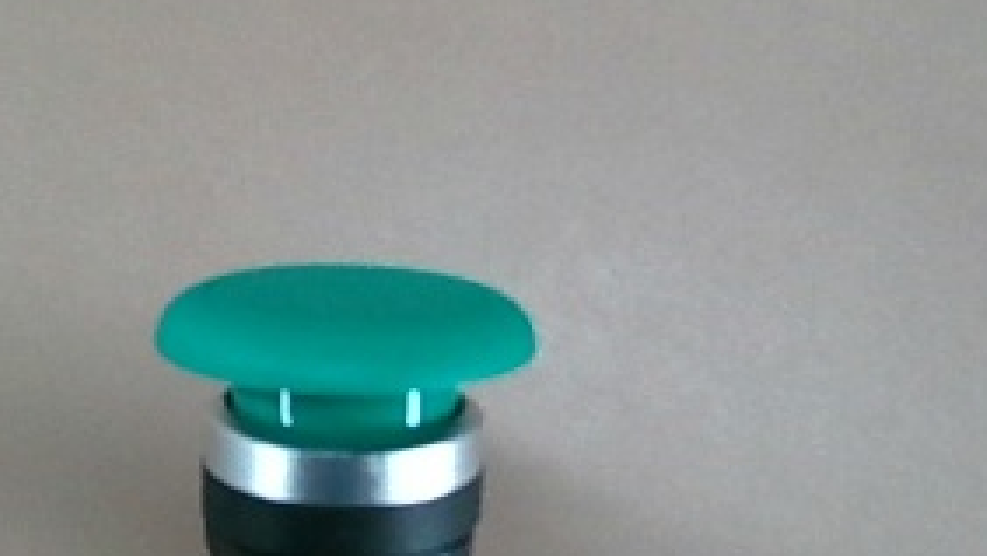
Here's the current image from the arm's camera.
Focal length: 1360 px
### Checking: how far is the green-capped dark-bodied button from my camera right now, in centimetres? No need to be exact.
14

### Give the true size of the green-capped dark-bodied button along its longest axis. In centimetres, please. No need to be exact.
4

